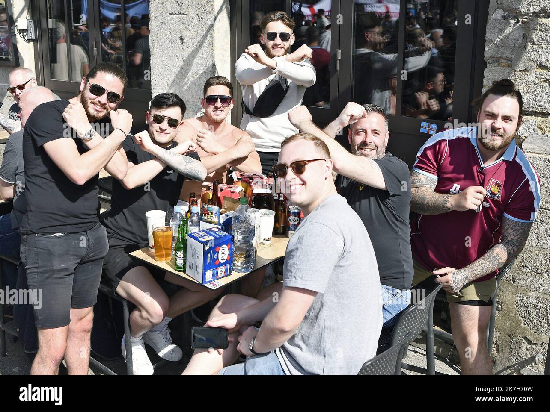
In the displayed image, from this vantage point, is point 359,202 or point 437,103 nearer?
point 359,202

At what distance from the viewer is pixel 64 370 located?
3.64 m

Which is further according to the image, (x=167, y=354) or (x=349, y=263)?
(x=167, y=354)

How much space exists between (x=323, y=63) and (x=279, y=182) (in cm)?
257

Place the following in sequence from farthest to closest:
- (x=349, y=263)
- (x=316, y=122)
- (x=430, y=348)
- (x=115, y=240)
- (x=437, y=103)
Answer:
1. (x=316, y=122)
2. (x=437, y=103)
3. (x=115, y=240)
4. (x=430, y=348)
5. (x=349, y=263)

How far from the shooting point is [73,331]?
3.23 meters

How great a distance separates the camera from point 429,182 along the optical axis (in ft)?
11.4

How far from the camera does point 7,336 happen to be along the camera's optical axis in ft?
13.6

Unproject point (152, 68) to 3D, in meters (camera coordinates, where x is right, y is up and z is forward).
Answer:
(-1.36, 1.52, 5.75)

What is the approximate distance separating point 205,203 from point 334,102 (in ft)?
5.74

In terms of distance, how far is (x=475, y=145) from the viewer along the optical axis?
3353 mm

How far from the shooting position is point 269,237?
3.36 meters

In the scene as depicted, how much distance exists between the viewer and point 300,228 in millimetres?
2226

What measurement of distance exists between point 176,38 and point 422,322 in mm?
4035

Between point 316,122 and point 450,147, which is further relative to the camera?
point 316,122

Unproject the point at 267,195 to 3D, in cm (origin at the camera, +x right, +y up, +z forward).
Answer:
(-5, 7, 362)

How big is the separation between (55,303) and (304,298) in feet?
5.24

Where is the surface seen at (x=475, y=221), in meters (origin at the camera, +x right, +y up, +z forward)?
(1.28, -0.10, 3.32)

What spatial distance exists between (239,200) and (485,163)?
1.59 metres

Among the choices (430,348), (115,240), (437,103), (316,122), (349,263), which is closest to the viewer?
(349,263)

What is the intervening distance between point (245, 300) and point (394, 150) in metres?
2.20

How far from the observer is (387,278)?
3.10 m

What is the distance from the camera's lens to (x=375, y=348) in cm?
233
